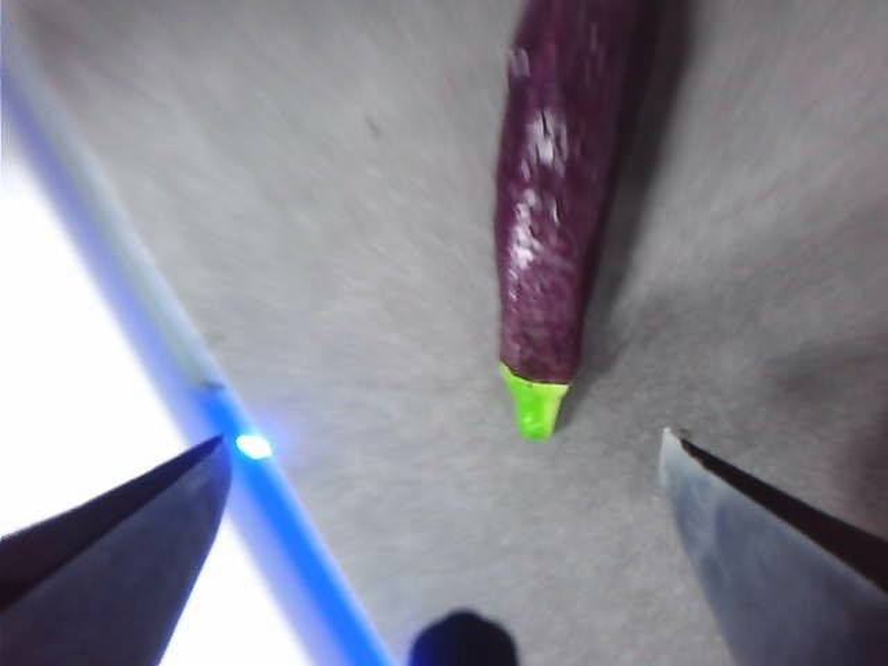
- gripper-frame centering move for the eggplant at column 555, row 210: 3.1 cm to the right and 3.8 cm up.
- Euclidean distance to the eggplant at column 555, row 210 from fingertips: 8.9 cm.
